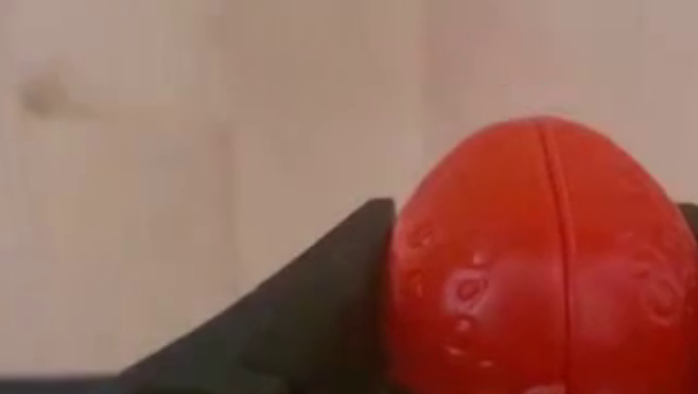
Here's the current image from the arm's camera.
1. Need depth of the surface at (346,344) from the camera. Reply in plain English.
The surface at (346,344) has a depth from the camera of 2.8 inches.
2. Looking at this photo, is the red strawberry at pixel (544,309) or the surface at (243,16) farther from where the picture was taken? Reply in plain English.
Comparing the surface at (243,16) and the red strawberry at pixel (544,309), the more distant object is the surface at (243,16).
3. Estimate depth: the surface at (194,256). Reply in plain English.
The surface at (194,256) appears at a camera distance of 7.9 inches.
